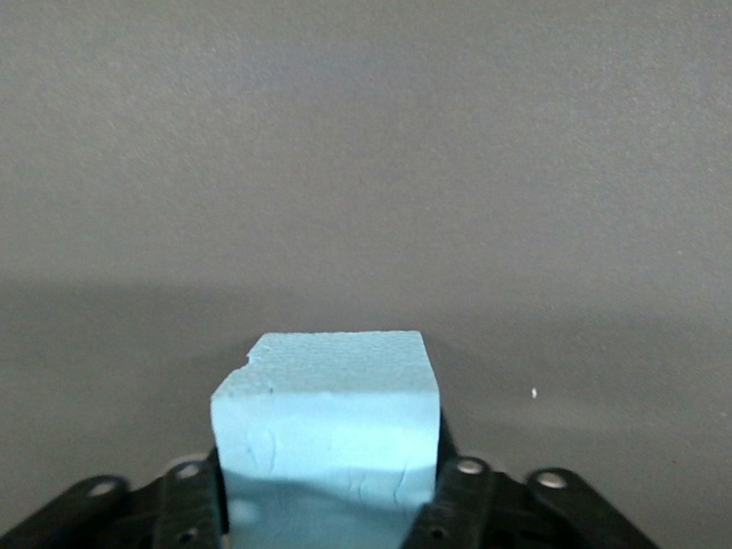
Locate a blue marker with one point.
I can't find the blue marker in this picture.
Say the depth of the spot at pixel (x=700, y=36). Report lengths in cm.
Roughly 15.1 cm from the viewpoint.
